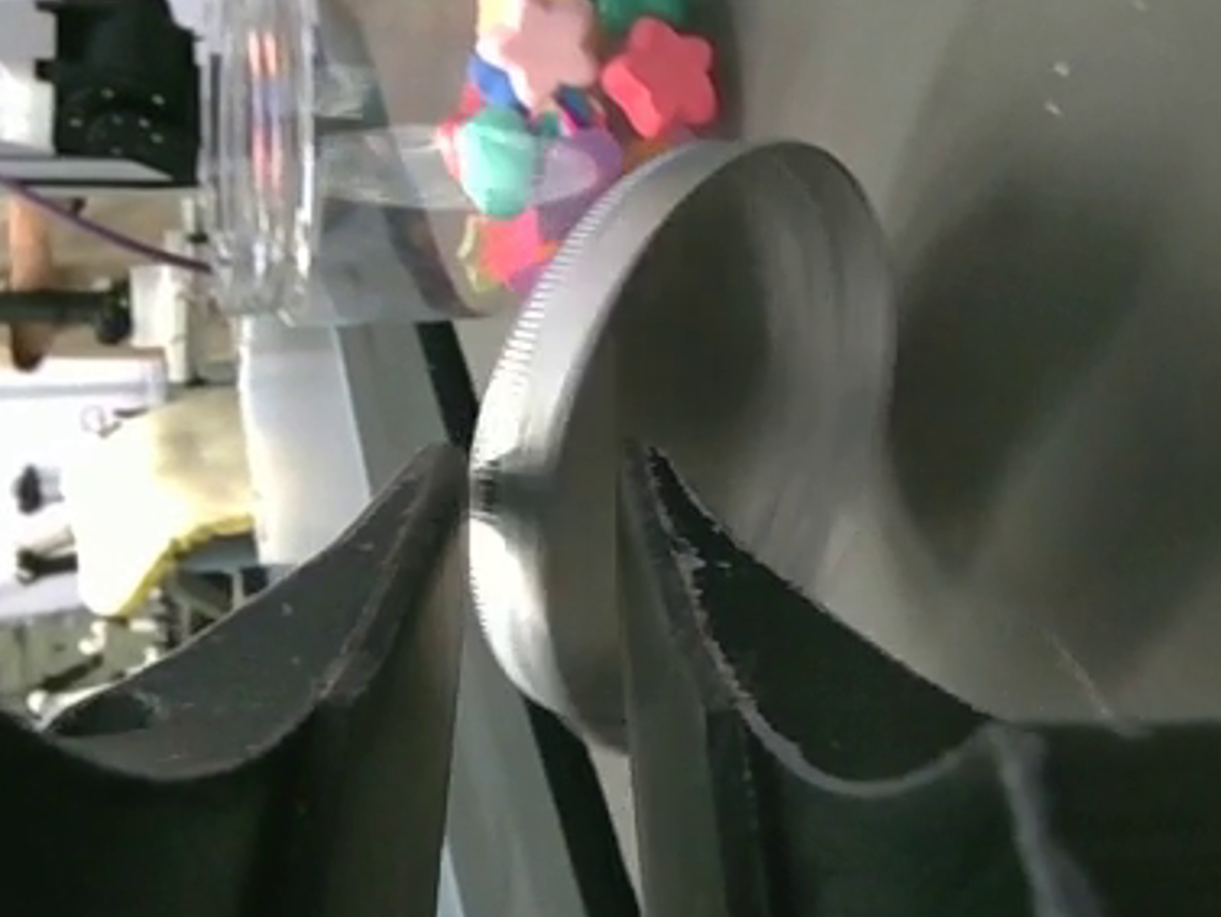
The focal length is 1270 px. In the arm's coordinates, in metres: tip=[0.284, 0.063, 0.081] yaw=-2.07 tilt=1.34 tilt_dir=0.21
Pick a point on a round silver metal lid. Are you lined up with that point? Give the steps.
Round silver metal lid: at (710, 322)
Where the gripper would land if it went straight down: (568, 472)
Offset right in the image ≈ -0.021 m (measured parallel to the ground, though from here the point appears right of the landing spot)
Offset up in the image ≈ 0.016 m
Image right, in the arm's axes = (cos(yaw), sin(yaw)) = (cos(-2.07), sin(-2.07)) = (-0.479, -0.878)
Image up, in the arm's axes = (-sin(yaw), cos(yaw)) = (0.878, -0.479)
Move = offset right × image right + offset up × image up = -0.021 × (-0.479, -0.878) + 0.016 × (0.878, -0.479) = (0.024, 0.011) m
New position = tip + move = (0.284, 0.063) + (0.024, 0.011) = (0.308, 0.074) m
Length of the move = √(0.024² + 0.011²) = 0.026 m
Lined up (within 0.02 m)? 0.026 ≥ 0.02, so no
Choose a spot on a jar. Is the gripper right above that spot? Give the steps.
Jar: at (429, 95)
Where the gripper would land if it went straight down: (568, 472)
Offset right in the image ≈ -0.100 m
Offset up in the image ≈ 0.056 m
Image right, in the arm's axes = (cos(yaw), sin(yaw)) = (cos(-2.07), sin(-2.07)) = (-0.479, -0.878)
Image up, in the arm's axes = (-sin(yaw), cos(yaw)) = (0.878, -0.479)
Move = offset right × image right + offset up × image up = -0.100 × (-0.479, -0.878) + 0.056 × (0.878, -0.479) = (0.097, 0.061) m
New position = tip + move = (0.284, 0.063) + (0.097, 0.061) = (0.381, 0.124) m
Length of the move = √(0.097² + 0.061²) = 0.115 m
Lined up (within 0.02 m)? 0.115 ≥ 0.02, so no
